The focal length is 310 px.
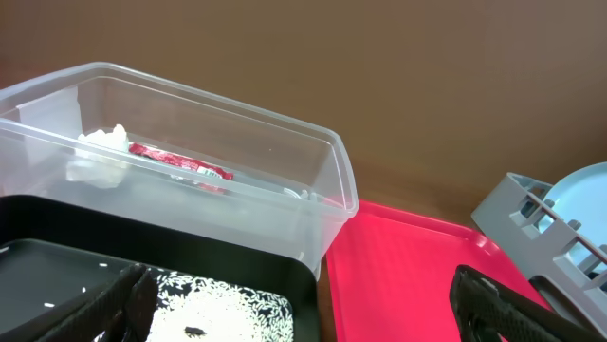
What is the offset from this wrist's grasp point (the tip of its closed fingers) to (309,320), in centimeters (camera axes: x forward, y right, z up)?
(15.7, 0.5, -8.9)

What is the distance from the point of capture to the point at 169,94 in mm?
382

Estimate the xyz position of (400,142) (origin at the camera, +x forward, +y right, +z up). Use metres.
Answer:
(0.646, 0.202, 0.062)

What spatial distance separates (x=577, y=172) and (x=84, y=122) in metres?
0.734

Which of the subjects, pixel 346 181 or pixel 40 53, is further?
pixel 40 53

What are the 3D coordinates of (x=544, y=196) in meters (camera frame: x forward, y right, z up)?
(0.529, 0.417, -0.042)

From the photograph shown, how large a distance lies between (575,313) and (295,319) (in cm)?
35.8

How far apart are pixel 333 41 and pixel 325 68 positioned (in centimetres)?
4.9

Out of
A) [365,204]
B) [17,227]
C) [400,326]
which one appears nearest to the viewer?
[17,227]

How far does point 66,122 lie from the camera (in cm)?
32.8

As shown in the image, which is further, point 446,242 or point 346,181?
point 446,242

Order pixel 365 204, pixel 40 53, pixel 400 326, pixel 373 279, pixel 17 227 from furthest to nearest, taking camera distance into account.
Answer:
pixel 40 53 → pixel 365 204 → pixel 373 279 → pixel 400 326 → pixel 17 227

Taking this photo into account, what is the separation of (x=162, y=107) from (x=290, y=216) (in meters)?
0.243

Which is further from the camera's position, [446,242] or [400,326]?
[446,242]

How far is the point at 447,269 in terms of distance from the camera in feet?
1.334

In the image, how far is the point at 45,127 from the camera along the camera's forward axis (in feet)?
0.978

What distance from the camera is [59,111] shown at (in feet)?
1.027

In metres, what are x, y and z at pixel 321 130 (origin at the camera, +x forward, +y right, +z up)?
(0.407, 0.022, 0.054)

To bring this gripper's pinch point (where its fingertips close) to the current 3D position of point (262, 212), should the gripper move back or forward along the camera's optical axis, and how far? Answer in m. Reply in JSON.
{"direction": "forward", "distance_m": 0.165}

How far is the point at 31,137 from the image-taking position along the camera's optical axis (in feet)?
0.727

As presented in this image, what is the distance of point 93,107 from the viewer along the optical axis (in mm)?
365

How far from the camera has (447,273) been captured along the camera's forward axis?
0.401m

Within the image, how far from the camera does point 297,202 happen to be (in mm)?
254

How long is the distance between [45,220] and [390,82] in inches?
21.39

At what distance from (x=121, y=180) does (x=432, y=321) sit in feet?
1.077

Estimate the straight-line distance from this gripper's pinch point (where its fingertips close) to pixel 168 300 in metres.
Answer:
0.204

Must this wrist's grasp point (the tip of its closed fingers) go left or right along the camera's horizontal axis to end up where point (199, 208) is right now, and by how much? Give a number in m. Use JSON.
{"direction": "left", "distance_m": 0.088}
